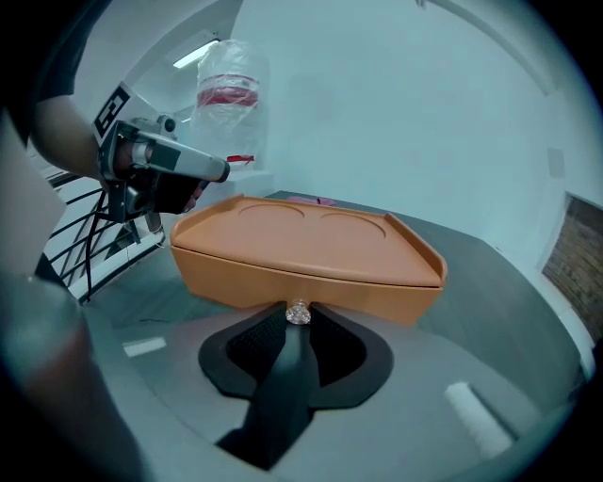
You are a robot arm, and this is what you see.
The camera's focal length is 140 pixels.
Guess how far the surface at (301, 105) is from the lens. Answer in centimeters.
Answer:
46.9
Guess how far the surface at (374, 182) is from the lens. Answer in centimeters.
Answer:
55.2
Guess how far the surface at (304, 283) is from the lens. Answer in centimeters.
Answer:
10.9
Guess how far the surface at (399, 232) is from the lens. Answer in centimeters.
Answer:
15.9
